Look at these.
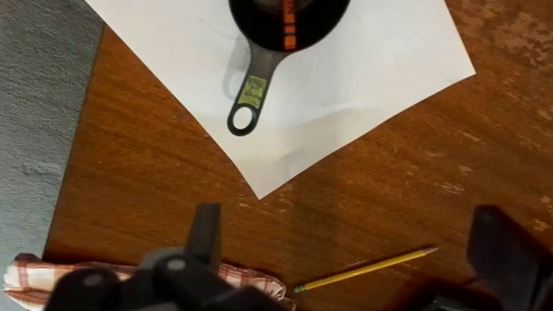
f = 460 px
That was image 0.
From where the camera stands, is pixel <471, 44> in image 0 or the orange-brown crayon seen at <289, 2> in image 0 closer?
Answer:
The orange-brown crayon seen at <289, 2> in image 0.
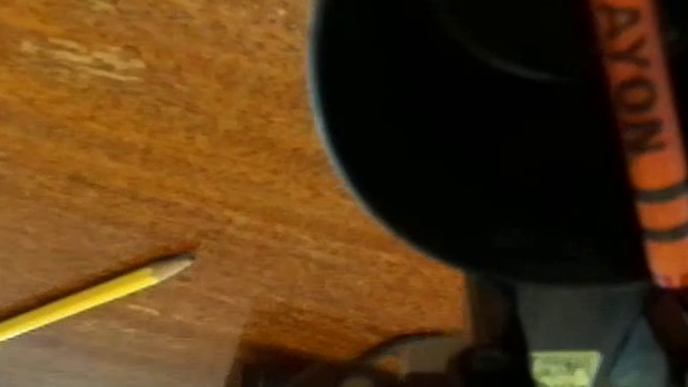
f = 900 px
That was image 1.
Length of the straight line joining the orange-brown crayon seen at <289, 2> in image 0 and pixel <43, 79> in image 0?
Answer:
roughly 104.4 cm
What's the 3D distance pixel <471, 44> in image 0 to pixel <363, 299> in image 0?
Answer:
approx 33.5 cm
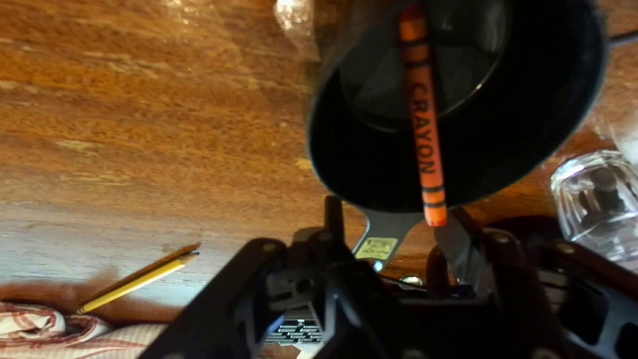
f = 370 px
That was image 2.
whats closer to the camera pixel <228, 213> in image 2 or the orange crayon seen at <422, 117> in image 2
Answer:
It's the orange crayon seen at <422, 117> in image 2.
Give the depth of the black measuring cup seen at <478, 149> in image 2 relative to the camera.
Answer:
The depth is 13.9 cm.
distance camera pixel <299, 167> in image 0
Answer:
44.4 cm or so.
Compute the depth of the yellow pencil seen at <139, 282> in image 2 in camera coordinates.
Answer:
About 27.9 cm from the camera.
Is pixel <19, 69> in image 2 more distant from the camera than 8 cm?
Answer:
yes
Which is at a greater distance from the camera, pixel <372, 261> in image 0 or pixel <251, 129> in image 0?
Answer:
It would be pixel <372, 261> in image 0.
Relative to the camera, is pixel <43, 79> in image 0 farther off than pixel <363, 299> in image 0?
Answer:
yes
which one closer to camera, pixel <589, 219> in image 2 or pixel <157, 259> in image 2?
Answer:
Pixel <589, 219> in image 2 is closer.
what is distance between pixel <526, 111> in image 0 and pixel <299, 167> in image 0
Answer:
approx 20.6 cm
